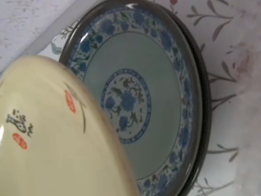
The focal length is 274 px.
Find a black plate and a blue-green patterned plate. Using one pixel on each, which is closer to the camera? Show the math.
Black plate: pixel (202, 108), depth ≈ 15.6 cm
Blue-green patterned plate: pixel (138, 96), depth ≈ 20.1 cm
Comparison: 15.6 < 20.1
Closer to the camera: black plate
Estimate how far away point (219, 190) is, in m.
0.170
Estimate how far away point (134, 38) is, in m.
0.199
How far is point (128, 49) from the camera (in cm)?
20.5
